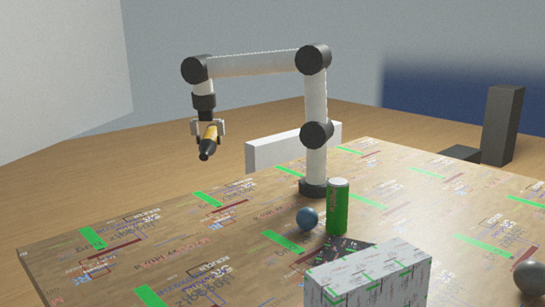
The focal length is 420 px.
<question>Work out how much farther the bottle @ (208, 142) lies from the camera than the surface at (450, 278) does. Tell me briefly.</question>
<answer>47.0 cm, approximately.</answer>
<question>Tell me how far into the scene the can @ (337, 206) sits, measured from the camera. Tell me briefly.</question>
<answer>About 97.4 cm from the camera.</answer>
<question>distance the bottle @ (208, 142) and the ball @ (307, 218)
Tell me briefly.</question>
<answer>Just about 45.8 cm.</answer>
<question>The surface at (339, 182) and the surface at (516, 184): how much farther off is the second one? Tell me briefly.</question>
<answer>Something like 30.8 cm.</answer>
<question>How far from the camera would you say the ball @ (307, 218) is? Tell me briefly.</question>
<answer>Somewhere near 100.2 cm.</answer>
